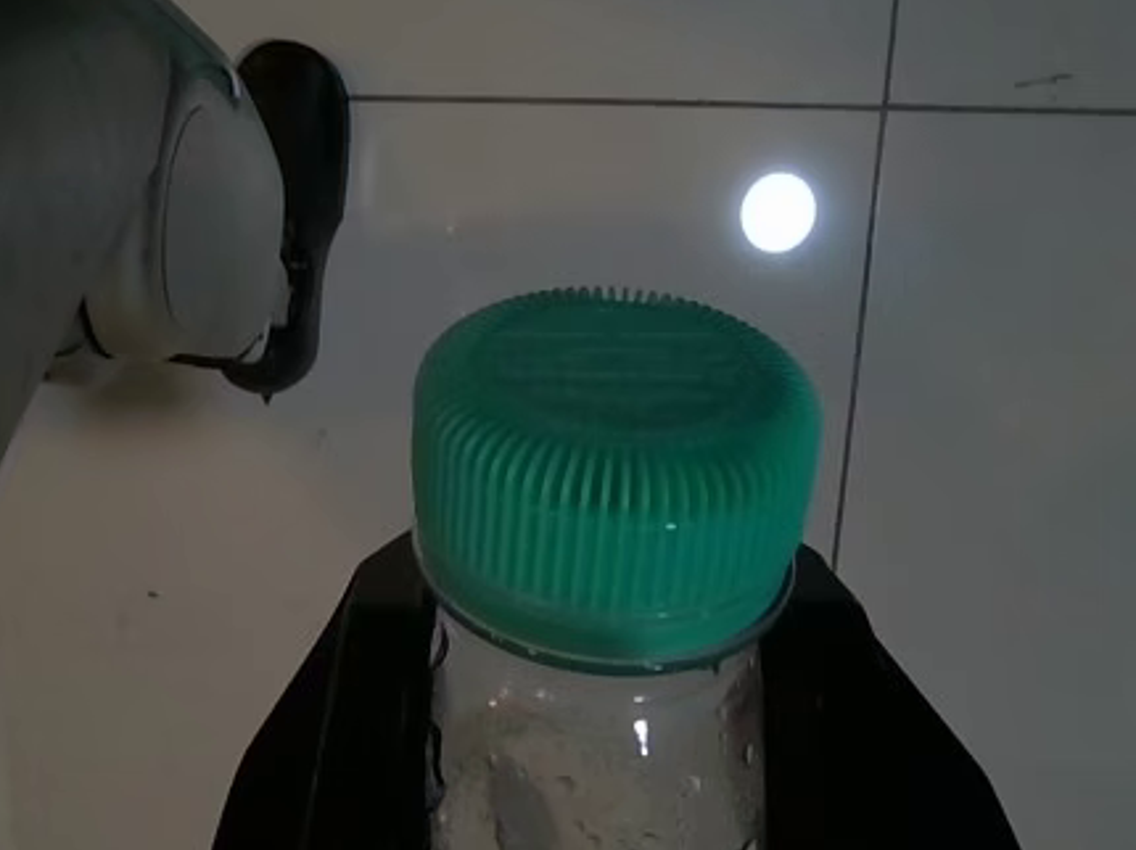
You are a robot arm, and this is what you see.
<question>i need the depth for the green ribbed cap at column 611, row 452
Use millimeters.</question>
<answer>66 millimeters.</answer>
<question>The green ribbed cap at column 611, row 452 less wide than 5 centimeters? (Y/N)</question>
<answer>Y.</answer>
